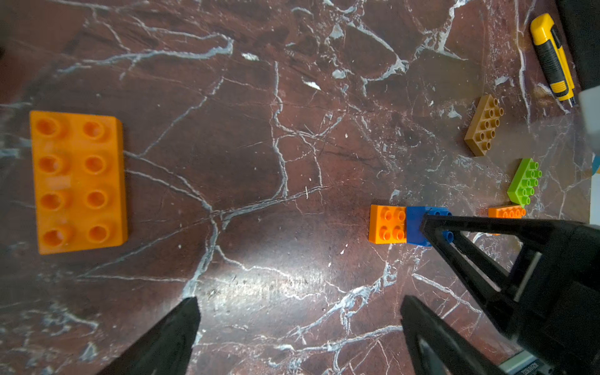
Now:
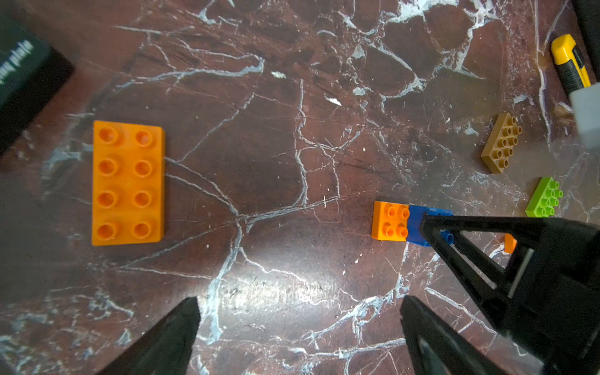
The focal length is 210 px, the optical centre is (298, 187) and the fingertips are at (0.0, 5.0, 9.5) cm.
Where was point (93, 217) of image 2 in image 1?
[38, 222]
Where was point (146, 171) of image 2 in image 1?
[100, 168]
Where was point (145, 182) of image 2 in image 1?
[99, 180]
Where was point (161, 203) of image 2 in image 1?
[121, 203]
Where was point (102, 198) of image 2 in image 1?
[46, 200]
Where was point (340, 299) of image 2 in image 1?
[327, 292]
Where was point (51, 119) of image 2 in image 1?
out of view
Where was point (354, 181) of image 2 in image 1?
[337, 170]
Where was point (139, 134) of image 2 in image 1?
[87, 126]
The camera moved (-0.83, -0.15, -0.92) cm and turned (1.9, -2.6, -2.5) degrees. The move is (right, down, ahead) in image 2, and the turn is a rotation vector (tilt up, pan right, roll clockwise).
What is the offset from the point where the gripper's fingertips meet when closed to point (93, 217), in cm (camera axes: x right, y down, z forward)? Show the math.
In image 1: (38, 222)
Lens distortion: small
With the camera's turn undone = (38, 222) rotated by (-1.9, 2.6, 2.5) degrees = (58, 216)
Shift in x = 58 - 93 = -35 px
Pixels from centre = 58 - 298 = -240 px
Depth = (focal length * move right - pixels from centre * move ahead) / shift = (210 * (-0.83) - (-240) * (-0.92)) / (-35) = (-174.3 - 220.8) / (-35) = -395.1 / (-35) = 11.3 cm
Right of the camera = (x - centre x) * depth / focal length = (93 - 298) * 11.3 / 210 = -11.0 cm
Down from the camera = (y - centre y) * depth / focal length = (217 - 187) * 11.3 / 210 = 1.6 cm
From the fingertips = (right, down, depth) - fingertips = (-11.0, 1.6, 11.3) - (0.0, 5.0, 9.5) = (-11.0, -3.4, 1.8) cm
Is that point where the fingertips would close? no
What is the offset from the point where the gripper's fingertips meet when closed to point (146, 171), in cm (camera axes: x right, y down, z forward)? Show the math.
In image 1: (100, 168)
Lens distortion: small
With the camera's turn undone = (100, 168) rotated by (-1.9, 2.6, 2.5) degrees = (119, 168)
Shift in x = 119 - 146 = -27 px
Pixels from centre = 119 - 298 = -179 px
Depth = (focal length * move right - pixels from centre * move ahead) / shift = (210 * (-0.83) - (-179) * (-0.92)) / (-27) = (-174.3 - 164.68) / (-27) = -338.98 / (-27) = 12.6 cm
Right of the camera = (x - centre x) * depth / focal length = (146 - 298) * 12.6 / 210 = -9.1 cm
Down from the camera = (y - centre y) * depth / focal length = (171 - 187) * 12.6 / 210 = -1.0 cm
From the fingertips = (right, down, depth) - fingertips = (-9.1, -1.0, 12.6) - (0.0, 5.0, 9.5) = (-9.1, -6.0, 3.1) cm
Is that point where the fingertips would close? no
